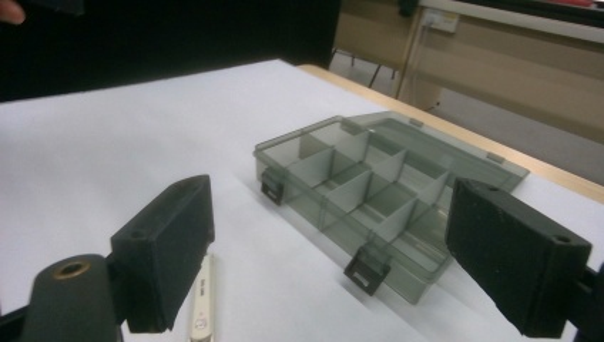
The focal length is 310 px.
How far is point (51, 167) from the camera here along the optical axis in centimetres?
31.2

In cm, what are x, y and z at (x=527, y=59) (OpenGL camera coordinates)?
(92.7, 45.8, -125.8)

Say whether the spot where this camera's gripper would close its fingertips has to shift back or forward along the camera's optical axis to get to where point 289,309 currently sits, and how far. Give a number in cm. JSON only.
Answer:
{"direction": "forward", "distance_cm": 10.1}

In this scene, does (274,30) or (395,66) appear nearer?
(274,30)

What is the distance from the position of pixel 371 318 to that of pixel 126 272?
190mm

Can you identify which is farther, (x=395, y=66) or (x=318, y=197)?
(x=395, y=66)

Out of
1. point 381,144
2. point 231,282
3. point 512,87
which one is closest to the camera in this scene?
point 231,282

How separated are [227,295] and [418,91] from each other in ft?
6.088

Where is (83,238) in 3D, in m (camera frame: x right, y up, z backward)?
(-0.174, -0.054, -0.245)

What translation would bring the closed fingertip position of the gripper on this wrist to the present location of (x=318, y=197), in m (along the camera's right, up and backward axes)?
(0.005, -0.015, -0.140)

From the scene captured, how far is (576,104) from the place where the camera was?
1.199 m

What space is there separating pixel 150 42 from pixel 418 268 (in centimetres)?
82.1

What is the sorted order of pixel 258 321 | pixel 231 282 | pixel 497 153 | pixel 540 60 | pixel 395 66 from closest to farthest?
pixel 258 321 < pixel 231 282 < pixel 497 153 < pixel 540 60 < pixel 395 66

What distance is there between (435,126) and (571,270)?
1.597 ft

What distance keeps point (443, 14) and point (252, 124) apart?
4.584ft

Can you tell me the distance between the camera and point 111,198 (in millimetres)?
285

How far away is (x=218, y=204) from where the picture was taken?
0.292 m

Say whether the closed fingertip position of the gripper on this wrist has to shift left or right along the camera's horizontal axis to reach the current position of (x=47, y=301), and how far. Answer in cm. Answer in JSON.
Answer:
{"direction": "left", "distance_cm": 5.1}

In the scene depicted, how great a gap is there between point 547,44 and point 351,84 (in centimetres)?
106.7

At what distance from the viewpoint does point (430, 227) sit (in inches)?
10.70

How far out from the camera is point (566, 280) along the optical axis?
6.4 centimetres

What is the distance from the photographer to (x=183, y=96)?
1.570 feet

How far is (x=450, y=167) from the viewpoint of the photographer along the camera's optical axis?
0.379 meters

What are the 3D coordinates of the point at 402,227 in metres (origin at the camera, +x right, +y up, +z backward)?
(0.089, -0.050, -0.272)

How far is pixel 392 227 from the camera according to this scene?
0.252 m

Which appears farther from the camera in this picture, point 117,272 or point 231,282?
point 231,282

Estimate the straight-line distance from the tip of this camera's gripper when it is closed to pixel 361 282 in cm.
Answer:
13.9
